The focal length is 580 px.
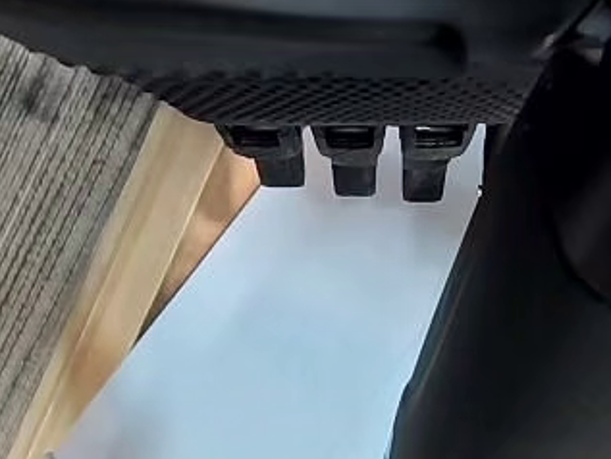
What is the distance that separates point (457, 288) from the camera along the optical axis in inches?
2.60

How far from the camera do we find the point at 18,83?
0.506m

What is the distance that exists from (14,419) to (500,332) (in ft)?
2.058

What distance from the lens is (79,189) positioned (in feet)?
1.784

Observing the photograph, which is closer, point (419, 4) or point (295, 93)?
point (419, 4)

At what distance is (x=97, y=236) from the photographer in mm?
561

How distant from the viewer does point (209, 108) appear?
0.094m

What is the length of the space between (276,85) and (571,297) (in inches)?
1.86

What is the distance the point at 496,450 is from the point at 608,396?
15 millimetres

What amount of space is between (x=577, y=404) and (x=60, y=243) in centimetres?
55.1

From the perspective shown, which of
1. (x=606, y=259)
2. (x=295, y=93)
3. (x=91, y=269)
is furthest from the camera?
(x=91, y=269)

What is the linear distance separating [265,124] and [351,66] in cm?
4.0

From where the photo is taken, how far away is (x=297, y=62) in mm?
63

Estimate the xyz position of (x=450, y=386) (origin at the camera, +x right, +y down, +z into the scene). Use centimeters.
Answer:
(1.7, 1.9, 6.7)

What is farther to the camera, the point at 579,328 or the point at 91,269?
the point at 91,269

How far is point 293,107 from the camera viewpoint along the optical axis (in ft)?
0.296

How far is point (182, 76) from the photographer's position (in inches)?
2.92

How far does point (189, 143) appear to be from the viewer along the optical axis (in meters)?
0.474

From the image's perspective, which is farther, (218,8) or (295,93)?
(295,93)

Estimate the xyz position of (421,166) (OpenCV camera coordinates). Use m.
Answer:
(0.032, -0.017, 0.156)

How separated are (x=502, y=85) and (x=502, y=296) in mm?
26

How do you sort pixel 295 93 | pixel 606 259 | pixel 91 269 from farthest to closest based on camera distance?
pixel 91 269 → pixel 295 93 → pixel 606 259

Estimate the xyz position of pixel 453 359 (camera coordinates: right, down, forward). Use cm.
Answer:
(1.7, 1.5, 6.6)
